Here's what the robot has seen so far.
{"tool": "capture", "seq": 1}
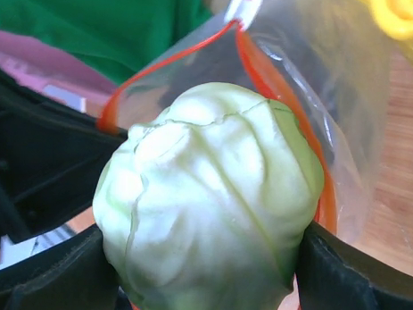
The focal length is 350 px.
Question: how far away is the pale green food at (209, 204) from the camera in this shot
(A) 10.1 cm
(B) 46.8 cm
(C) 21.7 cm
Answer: A

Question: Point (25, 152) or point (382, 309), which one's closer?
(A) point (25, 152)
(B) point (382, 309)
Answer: B

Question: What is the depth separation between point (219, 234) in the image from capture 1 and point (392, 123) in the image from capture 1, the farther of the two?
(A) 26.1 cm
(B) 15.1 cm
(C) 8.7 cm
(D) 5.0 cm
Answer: A

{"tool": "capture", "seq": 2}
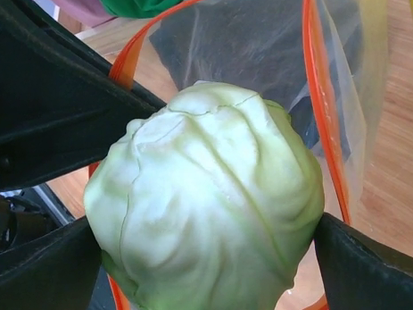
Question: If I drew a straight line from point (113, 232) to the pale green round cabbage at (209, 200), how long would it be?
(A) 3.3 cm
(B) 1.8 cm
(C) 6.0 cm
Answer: A

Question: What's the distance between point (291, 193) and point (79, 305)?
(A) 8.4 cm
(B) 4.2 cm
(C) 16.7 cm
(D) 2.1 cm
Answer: A

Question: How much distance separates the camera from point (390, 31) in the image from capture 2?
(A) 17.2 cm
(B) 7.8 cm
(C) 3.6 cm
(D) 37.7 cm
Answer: D

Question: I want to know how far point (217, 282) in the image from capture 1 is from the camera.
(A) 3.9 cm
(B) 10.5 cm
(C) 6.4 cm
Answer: B

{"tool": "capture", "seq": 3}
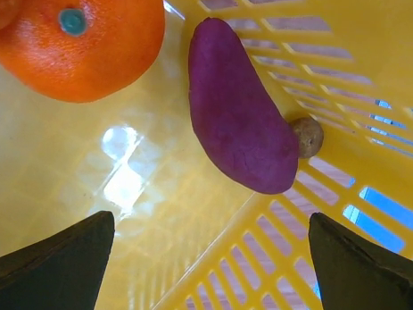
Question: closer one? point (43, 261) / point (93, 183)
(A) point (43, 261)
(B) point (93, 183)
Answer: A

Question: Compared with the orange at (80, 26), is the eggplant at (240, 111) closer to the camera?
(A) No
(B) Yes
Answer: A

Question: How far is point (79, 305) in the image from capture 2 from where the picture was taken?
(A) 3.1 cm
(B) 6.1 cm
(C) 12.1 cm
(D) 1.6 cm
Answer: C

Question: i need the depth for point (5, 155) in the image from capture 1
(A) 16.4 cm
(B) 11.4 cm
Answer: A

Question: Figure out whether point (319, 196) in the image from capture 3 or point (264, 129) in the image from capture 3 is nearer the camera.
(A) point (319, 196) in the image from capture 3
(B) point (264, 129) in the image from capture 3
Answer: B

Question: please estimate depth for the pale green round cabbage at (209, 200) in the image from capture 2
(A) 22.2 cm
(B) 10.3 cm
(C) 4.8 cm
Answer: B

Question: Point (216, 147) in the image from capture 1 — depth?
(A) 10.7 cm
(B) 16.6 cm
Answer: A

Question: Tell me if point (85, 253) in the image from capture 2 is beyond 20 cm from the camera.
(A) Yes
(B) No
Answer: B

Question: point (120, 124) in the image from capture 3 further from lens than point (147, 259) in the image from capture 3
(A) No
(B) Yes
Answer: A

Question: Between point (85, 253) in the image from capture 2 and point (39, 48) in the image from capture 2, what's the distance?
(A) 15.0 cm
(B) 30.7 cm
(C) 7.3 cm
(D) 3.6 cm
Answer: C

